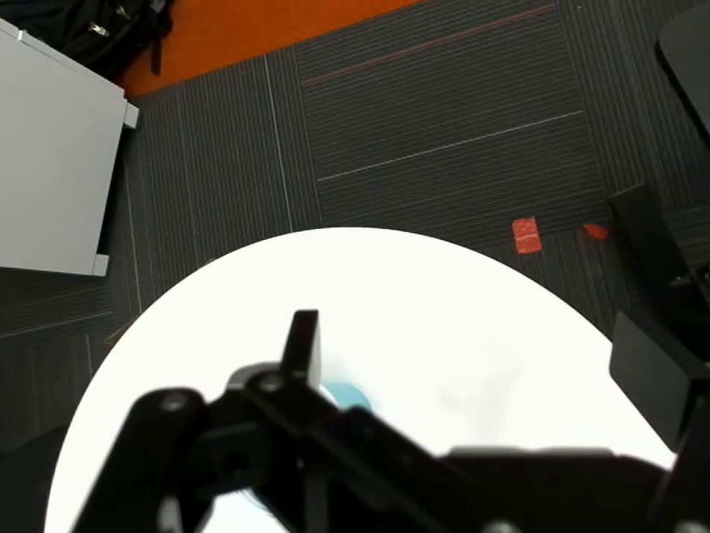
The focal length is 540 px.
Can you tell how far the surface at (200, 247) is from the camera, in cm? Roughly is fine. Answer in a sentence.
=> By my estimate, the surface at (200, 247) is 135 cm from the camera.
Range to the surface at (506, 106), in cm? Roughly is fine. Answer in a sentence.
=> The surface at (506, 106) is at a depth of 117 cm.
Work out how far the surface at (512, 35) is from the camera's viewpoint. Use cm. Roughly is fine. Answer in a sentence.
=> The range from the camera to the surface at (512, 35) is 118 cm.
